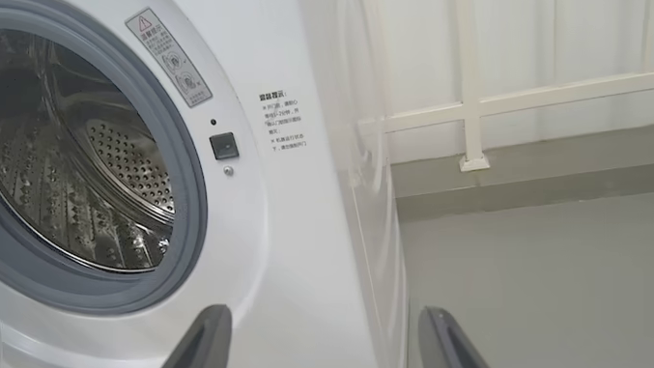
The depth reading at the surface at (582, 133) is 1.178 metres.
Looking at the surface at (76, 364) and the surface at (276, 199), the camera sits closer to the surface at (276, 199).
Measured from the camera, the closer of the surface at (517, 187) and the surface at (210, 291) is the surface at (210, 291).
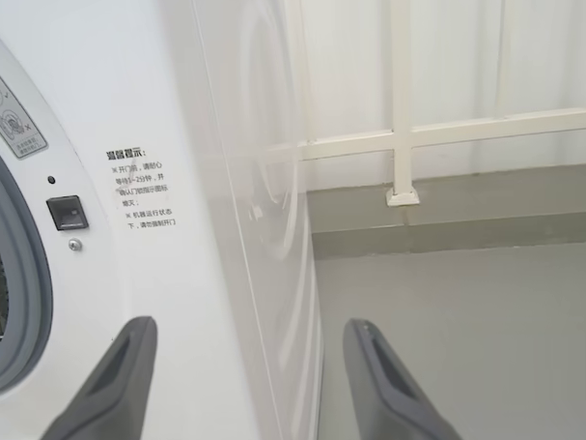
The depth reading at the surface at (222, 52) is 0.282 metres.
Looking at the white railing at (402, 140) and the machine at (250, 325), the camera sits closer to the machine.
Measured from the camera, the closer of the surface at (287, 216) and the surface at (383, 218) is the surface at (287, 216).
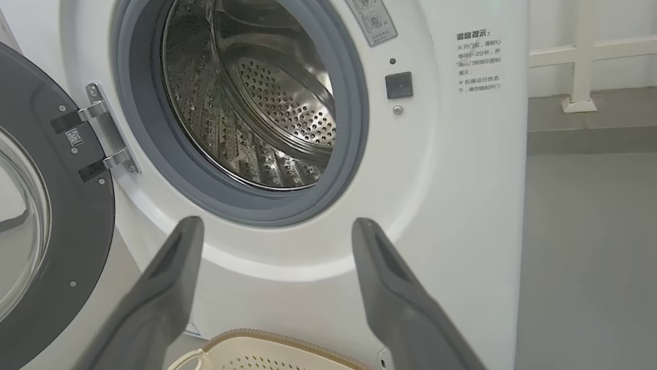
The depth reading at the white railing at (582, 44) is 0.928 metres.
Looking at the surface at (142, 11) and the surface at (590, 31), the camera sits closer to the surface at (142, 11).
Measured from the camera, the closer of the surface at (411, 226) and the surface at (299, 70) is the surface at (411, 226).
